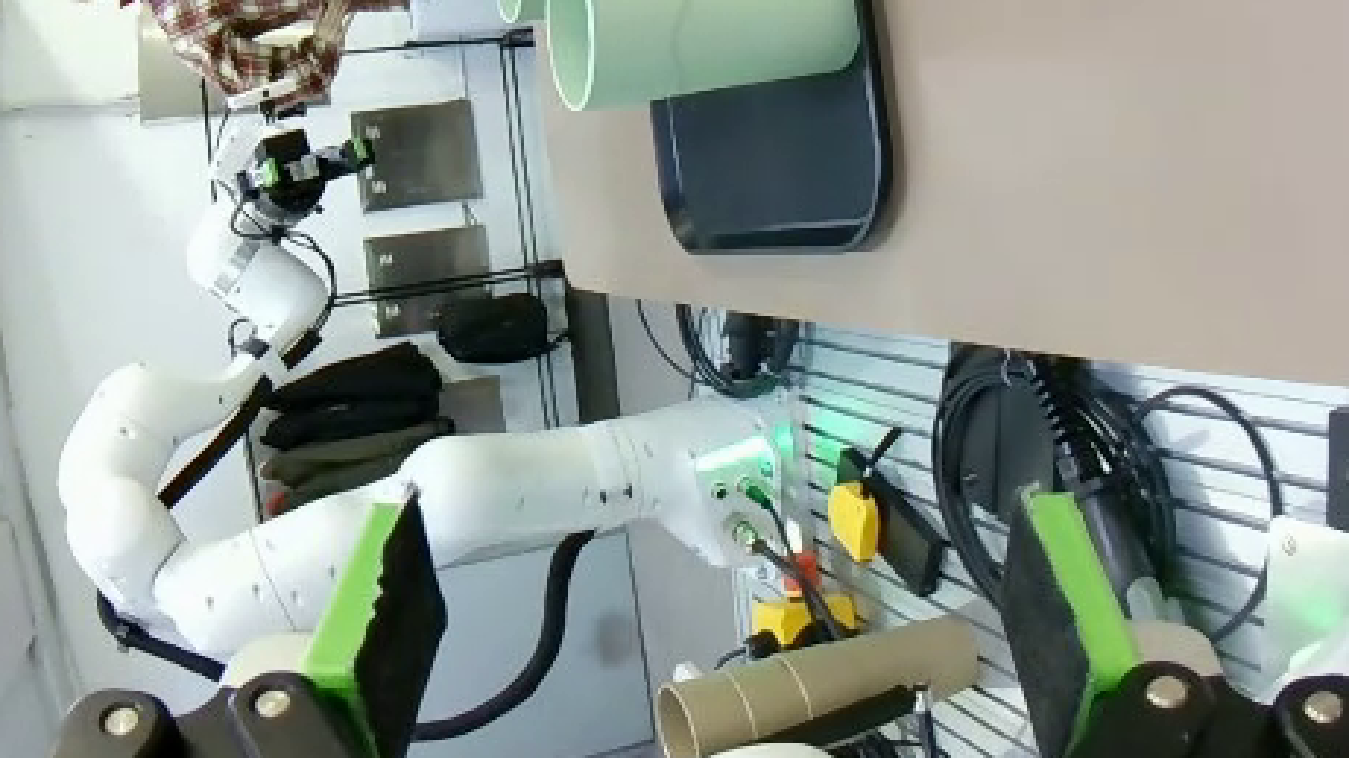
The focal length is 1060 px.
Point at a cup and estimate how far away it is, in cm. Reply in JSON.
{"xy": [645, 27], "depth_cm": 51.3}
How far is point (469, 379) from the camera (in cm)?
451.8
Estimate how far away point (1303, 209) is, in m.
0.32
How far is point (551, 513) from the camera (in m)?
1.00
